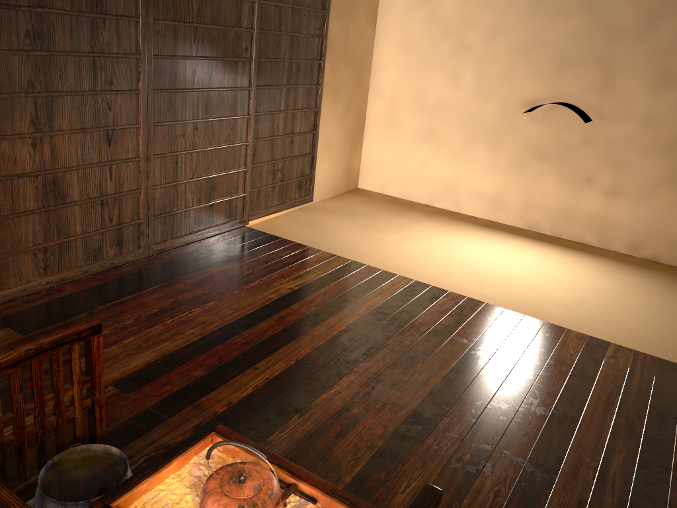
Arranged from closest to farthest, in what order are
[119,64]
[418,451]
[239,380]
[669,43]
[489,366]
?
1. [418,451]
2. [239,380]
3. [489,366]
4. [119,64]
5. [669,43]

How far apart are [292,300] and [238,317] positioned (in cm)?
37

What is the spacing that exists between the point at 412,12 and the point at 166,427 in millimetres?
4306

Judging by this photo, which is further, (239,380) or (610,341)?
(610,341)

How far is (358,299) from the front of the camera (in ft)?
11.1

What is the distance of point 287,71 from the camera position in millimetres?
4477

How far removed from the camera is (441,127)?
17.5 ft

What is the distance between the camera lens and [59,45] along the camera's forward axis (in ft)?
9.35

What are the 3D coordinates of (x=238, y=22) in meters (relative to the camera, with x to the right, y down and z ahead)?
(-0.65, -1.41, 3.84)

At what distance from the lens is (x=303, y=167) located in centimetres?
500

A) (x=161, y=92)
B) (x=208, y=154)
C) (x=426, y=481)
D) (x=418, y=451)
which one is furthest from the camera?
(x=208, y=154)

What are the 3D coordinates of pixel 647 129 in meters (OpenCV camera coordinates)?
(2.36, -0.82, 4.47)

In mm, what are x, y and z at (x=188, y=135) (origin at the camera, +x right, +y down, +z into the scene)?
(-950, -646, 3720)

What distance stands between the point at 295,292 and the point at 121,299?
94 centimetres

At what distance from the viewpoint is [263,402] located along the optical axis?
2.36 meters

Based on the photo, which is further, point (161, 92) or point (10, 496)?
point (161, 92)

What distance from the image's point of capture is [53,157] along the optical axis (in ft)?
9.75

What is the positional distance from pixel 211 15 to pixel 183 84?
47 cm

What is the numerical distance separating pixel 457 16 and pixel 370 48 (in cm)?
86

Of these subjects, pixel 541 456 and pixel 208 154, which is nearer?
pixel 541 456

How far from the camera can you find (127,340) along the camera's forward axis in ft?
8.88

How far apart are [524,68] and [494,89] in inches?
11.8

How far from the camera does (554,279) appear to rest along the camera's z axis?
13.5ft
